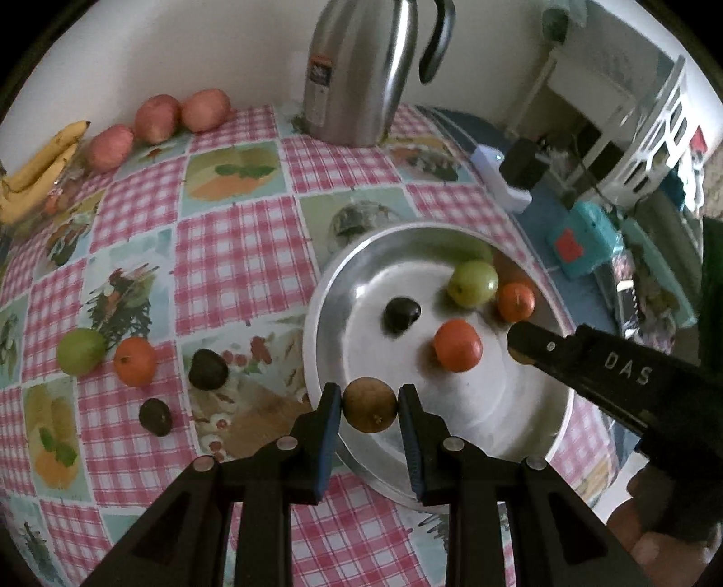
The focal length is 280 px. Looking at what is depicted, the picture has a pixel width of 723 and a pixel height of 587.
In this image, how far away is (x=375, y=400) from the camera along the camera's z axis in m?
0.12

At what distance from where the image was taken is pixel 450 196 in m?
0.31

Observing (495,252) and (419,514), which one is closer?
(419,514)

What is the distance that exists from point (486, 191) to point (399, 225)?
0.20 m

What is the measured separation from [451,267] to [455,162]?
207 millimetres

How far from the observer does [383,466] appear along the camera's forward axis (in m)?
0.16

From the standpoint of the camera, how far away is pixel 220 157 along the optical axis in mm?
265

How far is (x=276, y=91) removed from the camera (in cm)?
32.5

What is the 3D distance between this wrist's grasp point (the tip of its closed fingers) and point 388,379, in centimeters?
7.7

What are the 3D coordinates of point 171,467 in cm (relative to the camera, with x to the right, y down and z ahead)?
(-14.2, 10.9, 14.3)

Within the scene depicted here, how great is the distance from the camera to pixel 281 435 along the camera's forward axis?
17.4 cm

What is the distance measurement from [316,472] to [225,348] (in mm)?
153

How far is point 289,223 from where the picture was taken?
0.24m

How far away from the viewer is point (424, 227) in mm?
231

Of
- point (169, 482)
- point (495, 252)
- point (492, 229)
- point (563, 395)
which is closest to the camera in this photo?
point (169, 482)

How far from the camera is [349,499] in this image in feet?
0.54

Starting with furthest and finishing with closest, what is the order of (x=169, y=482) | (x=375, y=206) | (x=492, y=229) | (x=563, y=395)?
(x=492, y=229)
(x=375, y=206)
(x=563, y=395)
(x=169, y=482)

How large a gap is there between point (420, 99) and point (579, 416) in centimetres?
58.7

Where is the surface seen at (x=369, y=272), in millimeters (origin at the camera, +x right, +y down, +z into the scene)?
(3, -37, 225)

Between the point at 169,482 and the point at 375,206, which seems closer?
the point at 169,482

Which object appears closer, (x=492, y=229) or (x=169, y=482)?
(x=169, y=482)

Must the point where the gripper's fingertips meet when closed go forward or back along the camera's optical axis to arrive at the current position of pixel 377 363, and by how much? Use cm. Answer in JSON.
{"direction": "forward", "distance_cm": 7.7}

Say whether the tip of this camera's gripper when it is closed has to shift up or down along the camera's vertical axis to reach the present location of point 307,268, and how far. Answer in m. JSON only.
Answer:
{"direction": "up", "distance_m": 0.076}

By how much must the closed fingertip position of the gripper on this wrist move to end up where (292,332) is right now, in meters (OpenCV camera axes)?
(-0.055, -0.023, 0.074)

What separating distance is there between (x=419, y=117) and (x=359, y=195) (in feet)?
0.90

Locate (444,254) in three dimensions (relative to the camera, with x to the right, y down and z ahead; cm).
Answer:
(7.4, -6.0, 25.0)

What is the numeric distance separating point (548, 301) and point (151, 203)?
17.09 inches
